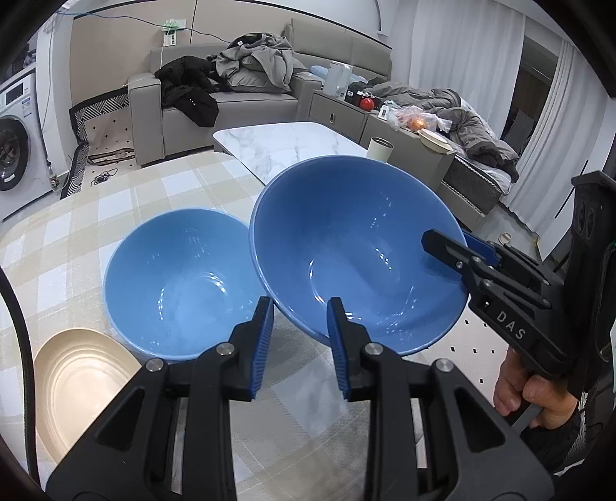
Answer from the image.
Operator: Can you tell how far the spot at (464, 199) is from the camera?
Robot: Roughly 1.77 m from the viewpoint.
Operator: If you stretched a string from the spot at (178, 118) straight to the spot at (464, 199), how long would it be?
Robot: Approximately 2.61 m.
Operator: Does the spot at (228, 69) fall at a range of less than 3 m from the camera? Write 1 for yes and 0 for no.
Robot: 1
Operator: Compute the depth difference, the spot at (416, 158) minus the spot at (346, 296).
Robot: The spot at (416, 158) is 1.18 m farther back.
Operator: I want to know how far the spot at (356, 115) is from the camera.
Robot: 1.59 m or so.
